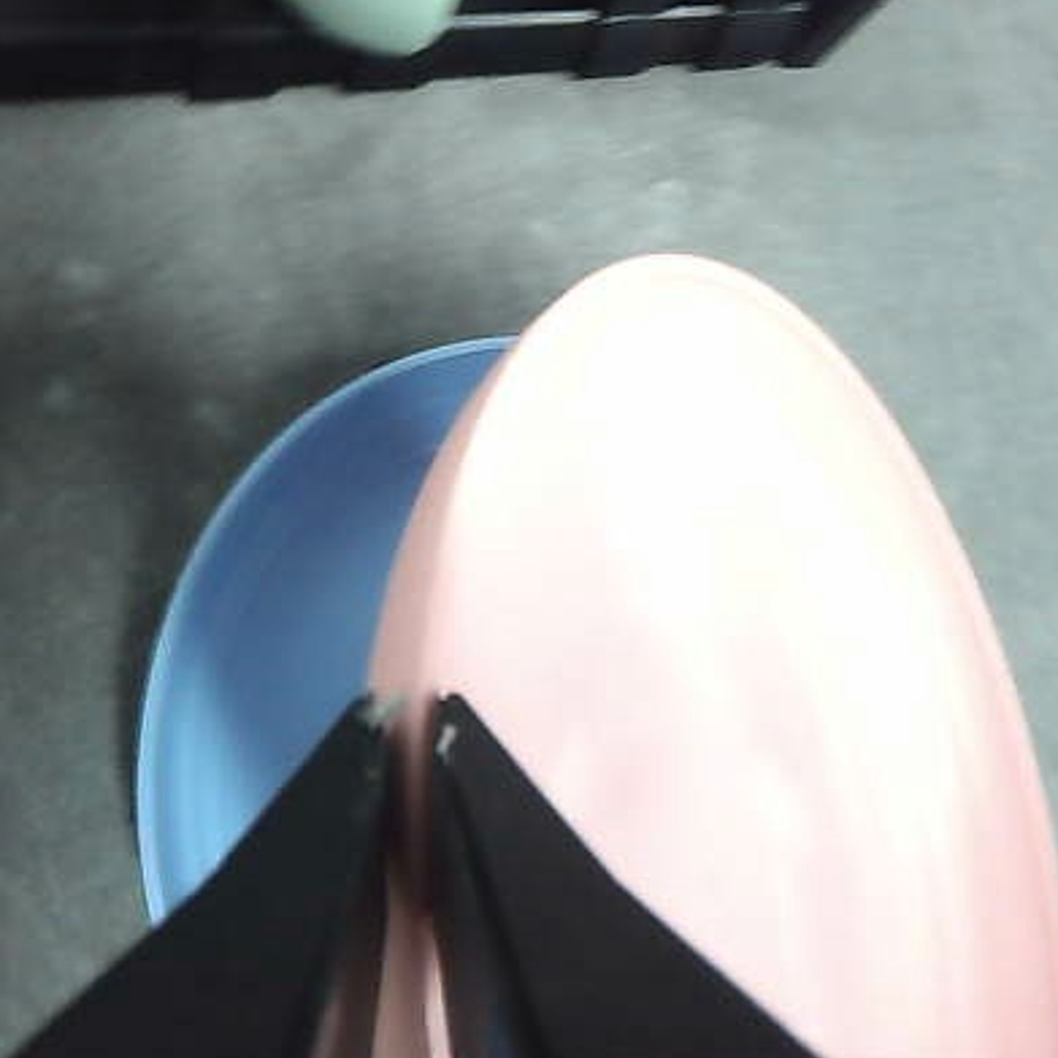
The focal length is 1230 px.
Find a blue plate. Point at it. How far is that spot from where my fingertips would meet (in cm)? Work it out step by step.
Where the fingertips would meet: pixel (420, 737), depth ≈ 12.3 cm
Blue plate: pixel (269, 658), depth ≈ 26.5 cm
Ahead = object depth - fingertip depth = 26.5 - 12.3 = 14.2 cm
Right of the fingertips ≈ -3.1 cm
Down from the fingertips ≈ 1.7 cm
Total distance = √(ahead² + right² + down²) = √(14.2² + (-3.1)² + 1.7²) = 14.6 cm
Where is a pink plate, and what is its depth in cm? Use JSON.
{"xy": [715, 658], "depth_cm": 18.8}
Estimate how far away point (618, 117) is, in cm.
36.8
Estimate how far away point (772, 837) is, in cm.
19.0
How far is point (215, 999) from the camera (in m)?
0.075
